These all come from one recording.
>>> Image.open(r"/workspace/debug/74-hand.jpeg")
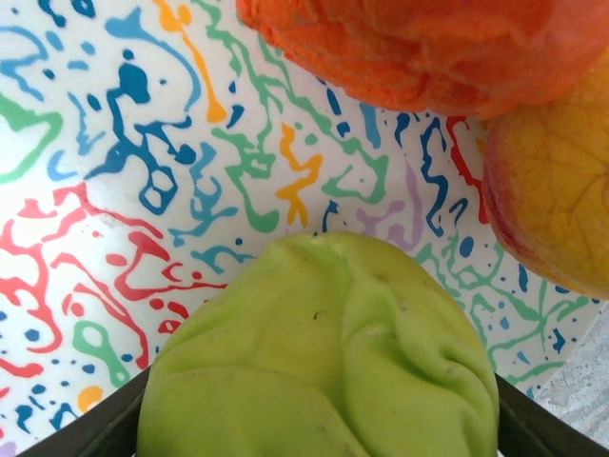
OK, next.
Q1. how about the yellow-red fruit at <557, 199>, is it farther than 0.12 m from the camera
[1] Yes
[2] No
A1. 2

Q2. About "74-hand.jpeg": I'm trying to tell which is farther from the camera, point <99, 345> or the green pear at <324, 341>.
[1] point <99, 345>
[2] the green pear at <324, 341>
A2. 1

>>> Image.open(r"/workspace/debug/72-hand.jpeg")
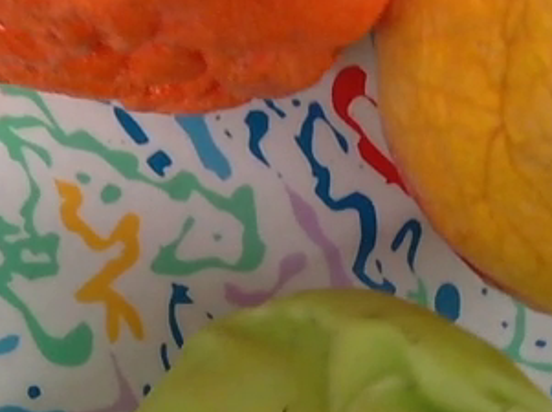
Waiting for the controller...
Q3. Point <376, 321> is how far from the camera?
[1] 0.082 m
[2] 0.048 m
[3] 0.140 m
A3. 1

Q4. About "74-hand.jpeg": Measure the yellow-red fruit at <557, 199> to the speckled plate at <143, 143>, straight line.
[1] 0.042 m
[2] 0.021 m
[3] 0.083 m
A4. 3

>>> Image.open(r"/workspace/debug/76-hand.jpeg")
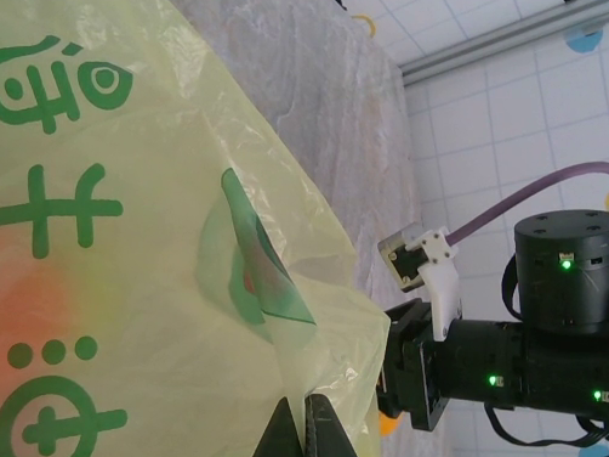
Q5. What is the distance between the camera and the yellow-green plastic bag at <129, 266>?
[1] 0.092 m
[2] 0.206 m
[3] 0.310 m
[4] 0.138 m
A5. 2

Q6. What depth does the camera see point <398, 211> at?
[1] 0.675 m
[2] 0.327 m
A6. 1

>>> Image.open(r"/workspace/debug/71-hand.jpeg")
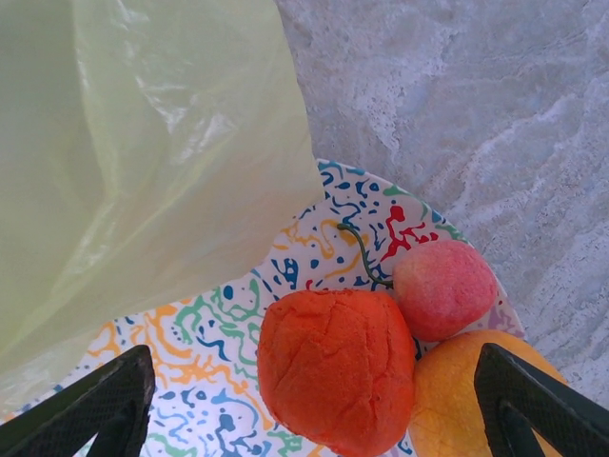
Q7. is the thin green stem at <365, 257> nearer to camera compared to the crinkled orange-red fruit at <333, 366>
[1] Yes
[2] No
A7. 2

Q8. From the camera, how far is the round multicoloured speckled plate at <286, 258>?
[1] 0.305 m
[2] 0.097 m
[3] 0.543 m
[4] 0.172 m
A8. 4

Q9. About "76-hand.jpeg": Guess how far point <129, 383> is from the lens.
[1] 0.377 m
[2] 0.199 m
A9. 2

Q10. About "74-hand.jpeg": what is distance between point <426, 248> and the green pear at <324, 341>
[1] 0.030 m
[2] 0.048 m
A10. 2

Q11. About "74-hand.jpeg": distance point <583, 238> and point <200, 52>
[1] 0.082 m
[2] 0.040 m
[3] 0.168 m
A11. 1

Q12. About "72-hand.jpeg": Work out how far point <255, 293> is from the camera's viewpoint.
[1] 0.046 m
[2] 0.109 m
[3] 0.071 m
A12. 2

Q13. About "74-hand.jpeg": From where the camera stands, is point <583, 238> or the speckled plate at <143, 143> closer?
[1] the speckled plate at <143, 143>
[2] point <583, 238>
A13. 2

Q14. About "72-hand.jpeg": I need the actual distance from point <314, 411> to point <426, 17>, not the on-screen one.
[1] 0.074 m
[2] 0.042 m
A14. 2

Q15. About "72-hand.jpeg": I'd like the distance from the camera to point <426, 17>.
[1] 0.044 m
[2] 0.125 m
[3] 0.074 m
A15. 3

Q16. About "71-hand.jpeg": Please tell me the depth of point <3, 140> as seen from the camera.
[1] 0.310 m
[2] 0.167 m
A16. 2

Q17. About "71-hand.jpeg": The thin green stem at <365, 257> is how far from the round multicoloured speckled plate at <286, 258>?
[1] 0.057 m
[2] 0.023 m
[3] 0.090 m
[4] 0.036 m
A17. 4

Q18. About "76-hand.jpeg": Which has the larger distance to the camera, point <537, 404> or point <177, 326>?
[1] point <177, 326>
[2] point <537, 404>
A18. 2

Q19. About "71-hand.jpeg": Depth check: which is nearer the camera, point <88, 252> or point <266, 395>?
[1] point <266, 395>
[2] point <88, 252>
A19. 1

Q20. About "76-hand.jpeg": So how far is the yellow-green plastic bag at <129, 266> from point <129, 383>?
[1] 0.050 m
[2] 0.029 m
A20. 1

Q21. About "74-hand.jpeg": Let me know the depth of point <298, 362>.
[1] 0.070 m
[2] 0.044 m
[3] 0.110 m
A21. 1

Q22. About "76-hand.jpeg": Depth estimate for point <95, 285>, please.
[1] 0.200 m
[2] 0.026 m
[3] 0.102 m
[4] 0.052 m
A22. 1

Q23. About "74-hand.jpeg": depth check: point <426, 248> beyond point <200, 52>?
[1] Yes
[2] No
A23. 1

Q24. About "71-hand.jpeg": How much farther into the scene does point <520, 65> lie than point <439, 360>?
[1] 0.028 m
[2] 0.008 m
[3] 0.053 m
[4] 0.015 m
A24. 3

